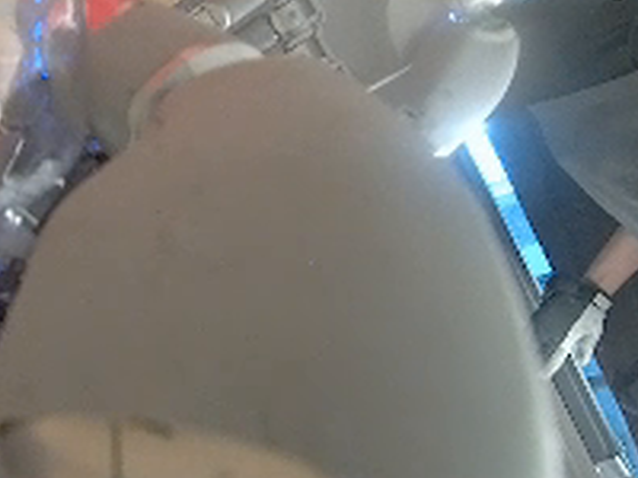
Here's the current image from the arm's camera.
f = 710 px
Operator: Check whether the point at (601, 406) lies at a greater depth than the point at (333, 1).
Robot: yep
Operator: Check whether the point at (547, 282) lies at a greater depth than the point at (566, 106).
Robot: yep
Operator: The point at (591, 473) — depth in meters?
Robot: 2.07 meters
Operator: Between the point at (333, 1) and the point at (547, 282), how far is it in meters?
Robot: 1.69 meters
